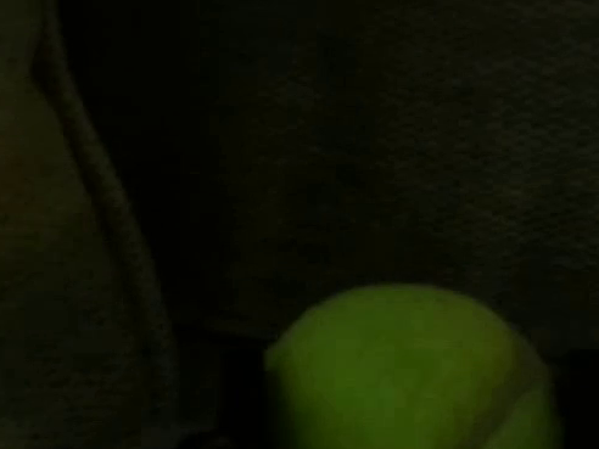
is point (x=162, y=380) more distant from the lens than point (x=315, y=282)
No.

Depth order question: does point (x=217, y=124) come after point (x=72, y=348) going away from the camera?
Yes.

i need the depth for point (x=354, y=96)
9.5 inches.

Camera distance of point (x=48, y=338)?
7.7 inches.

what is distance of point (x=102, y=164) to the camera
8.4 inches.

